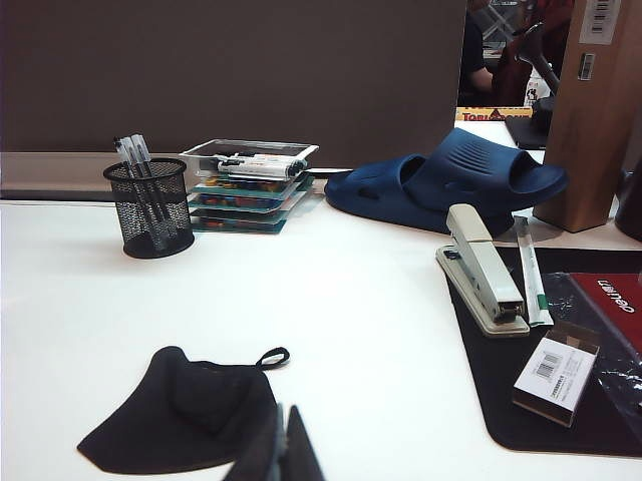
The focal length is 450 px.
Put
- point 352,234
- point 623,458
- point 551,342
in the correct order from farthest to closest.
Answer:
point 352,234 → point 551,342 → point 623,458

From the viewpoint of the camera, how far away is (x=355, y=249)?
55.1 centimetres

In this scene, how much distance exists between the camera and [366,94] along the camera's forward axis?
719 mm

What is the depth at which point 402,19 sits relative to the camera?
2.186 ft

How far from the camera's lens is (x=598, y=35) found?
0.499 m

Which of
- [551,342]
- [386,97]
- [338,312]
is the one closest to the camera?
[551,342]

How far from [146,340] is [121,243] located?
8.86 inches

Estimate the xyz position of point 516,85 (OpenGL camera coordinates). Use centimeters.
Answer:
(65.4, 53.1, -158.5)

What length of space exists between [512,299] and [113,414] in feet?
1.034

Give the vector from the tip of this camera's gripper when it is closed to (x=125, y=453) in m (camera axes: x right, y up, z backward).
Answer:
(-0.119, -0.099, -0.195)

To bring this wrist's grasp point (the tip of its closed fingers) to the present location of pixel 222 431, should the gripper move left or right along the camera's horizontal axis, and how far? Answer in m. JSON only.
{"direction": "left", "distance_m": 0.060}

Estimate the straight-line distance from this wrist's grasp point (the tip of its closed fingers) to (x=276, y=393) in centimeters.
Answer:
25.5

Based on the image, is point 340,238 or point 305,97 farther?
point 305,97

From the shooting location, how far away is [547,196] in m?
0.520

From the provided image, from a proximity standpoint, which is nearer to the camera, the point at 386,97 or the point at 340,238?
the point at 340,238

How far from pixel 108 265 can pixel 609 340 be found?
50.6cm

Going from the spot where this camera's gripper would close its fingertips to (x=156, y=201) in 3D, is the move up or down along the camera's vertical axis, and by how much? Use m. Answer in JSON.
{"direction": "up", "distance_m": 0.080}

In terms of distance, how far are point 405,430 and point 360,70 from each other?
0.557m

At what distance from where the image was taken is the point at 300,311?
0.432 meters

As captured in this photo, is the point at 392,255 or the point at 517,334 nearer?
the point at 517,334

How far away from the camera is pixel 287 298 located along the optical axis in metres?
0.452

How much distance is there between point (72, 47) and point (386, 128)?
52.5cm

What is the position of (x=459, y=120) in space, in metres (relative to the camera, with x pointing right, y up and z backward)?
(0.356, 0.317, -1.224)

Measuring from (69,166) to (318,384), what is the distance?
675mm

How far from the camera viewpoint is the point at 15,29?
73.9 centimetres

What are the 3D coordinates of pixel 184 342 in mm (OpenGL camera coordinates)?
(-123, -89, -394)

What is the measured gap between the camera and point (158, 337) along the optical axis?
40.0 cm
